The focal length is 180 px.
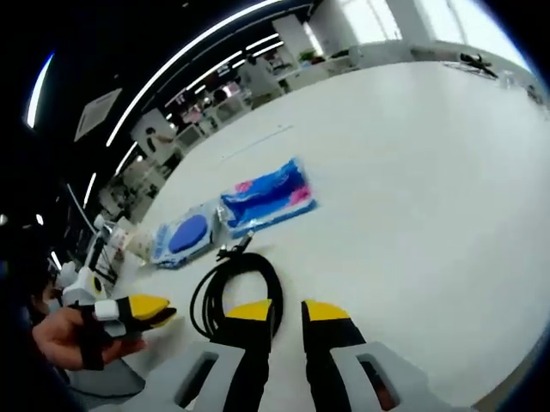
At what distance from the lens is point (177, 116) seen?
104.59 inches

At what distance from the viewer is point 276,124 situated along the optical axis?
508 mm

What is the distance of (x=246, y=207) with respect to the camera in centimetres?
25.8

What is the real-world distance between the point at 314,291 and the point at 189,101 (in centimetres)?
369.6

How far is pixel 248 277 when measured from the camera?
0.192 meters

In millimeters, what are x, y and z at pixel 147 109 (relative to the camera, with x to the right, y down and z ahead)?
(-3438, -2650, 3039)

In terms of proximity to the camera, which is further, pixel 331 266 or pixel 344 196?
pixel 344 196

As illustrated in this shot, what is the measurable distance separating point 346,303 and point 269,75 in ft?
9.601

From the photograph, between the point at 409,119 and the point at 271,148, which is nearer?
the point at 409,119

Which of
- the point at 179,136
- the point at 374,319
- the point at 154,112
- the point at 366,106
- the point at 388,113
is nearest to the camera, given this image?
the point at 374,319

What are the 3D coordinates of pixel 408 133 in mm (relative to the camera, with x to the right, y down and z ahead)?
(201, -130, 220)

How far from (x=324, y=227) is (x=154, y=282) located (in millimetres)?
343

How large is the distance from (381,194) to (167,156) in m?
3.453

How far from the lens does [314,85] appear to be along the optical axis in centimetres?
75.9

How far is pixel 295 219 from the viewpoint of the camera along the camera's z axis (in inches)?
8.57

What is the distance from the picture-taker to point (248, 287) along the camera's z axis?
0.184 m

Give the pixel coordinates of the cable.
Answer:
(234,287)

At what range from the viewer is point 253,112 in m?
0.866
